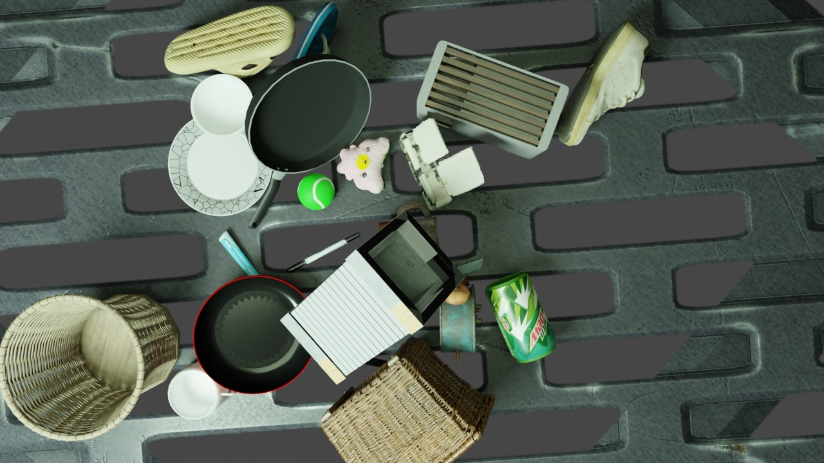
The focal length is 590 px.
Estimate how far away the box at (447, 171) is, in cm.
100.1
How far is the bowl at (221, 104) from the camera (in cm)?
104.8
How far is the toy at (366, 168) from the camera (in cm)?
106.1
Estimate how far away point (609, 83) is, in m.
0.998
